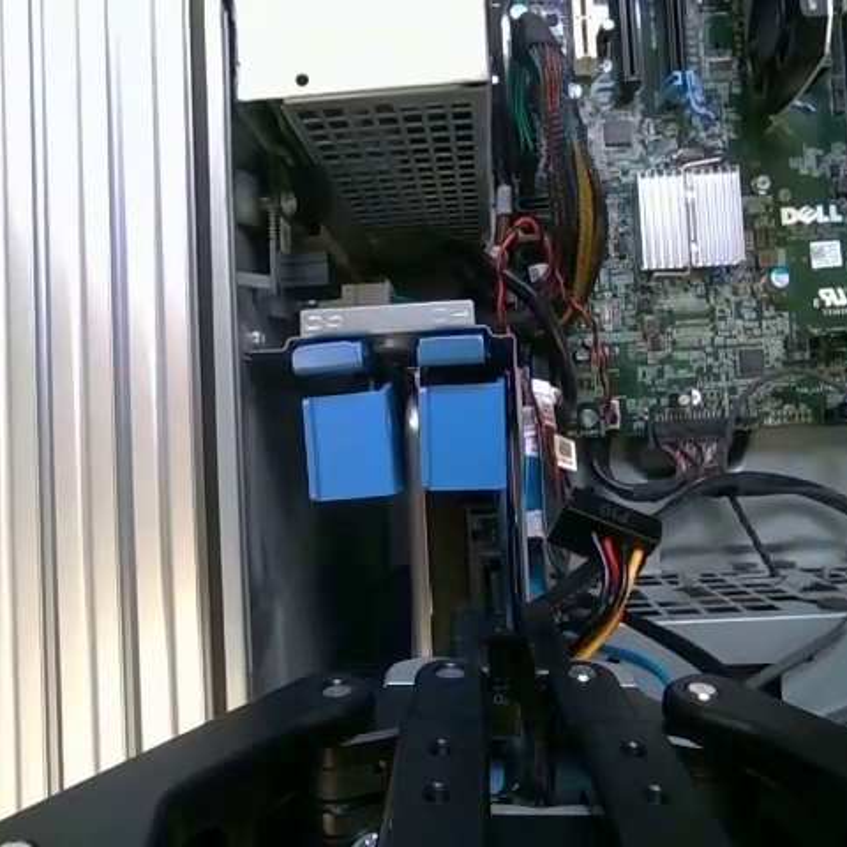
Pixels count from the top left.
the small silver heatsink @ (690, 210) breadth: 4.5 cm
the small silver heatsink @ (690, 210) distance to camera: 30.4 cm
